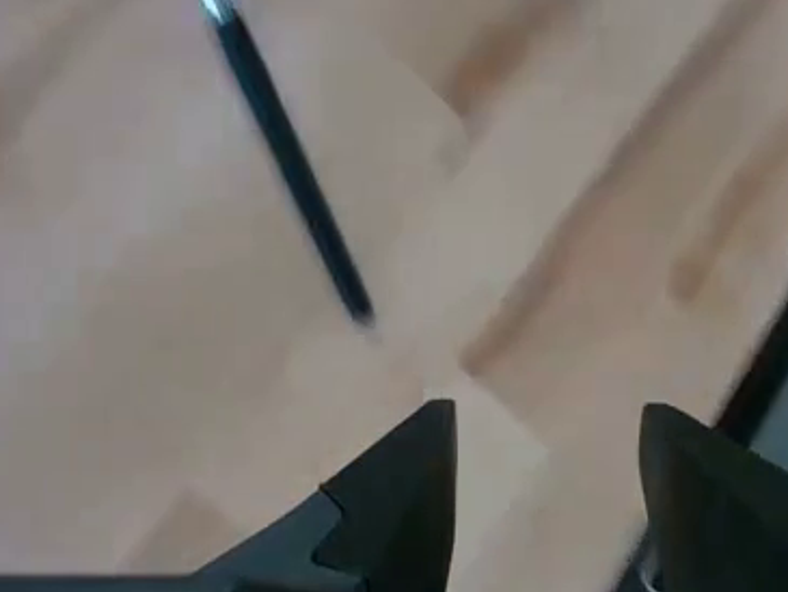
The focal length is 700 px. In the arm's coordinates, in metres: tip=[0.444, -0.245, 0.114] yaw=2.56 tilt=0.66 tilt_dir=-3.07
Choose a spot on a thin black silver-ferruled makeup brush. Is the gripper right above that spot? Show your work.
Thin black silver-ferruled makeup brush: at (236, 39)
Spot straight below the gripper: (350, 397)
Offset right in the image: about -0.032 m
Offset up in the image: about 0.091 m
Image right, in the arm's axes = (cos(yaw), sin(yaw)) = (cos(2.56), sin(2.56)) = (-0.836, 0.549)
Image up, in the arm's axes = (-sin(yaw), cos(yaw)) = (-0.549, -0.836)
Move = offset right * image right + offset up * image up = -0.032 * (-0.836, 0.549) + 0.091 * (-0.549, -0.836) = (-0.023, -0.094) m
Goal = tip + move = (0.444, -0.245) + (-0.023, -0.094) = (0.421, -0.339) m
Distance to move = sqrt((-0.023)^2 + (-0.094)^2) = 0.097 m
Lined up (within 0.02 m)? 0.097 >= 0.02, so no
